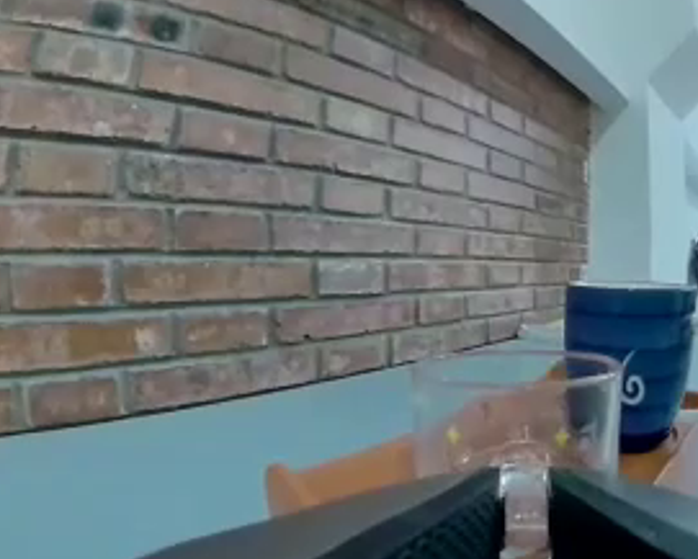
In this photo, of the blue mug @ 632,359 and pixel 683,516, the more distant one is the blue mug @ 632,359.
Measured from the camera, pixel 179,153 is 0.46 metres away.
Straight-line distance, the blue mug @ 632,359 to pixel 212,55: 0.54 metres.
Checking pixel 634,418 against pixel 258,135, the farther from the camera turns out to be pixel 258,135.
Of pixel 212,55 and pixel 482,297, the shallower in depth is pixel 212,55.
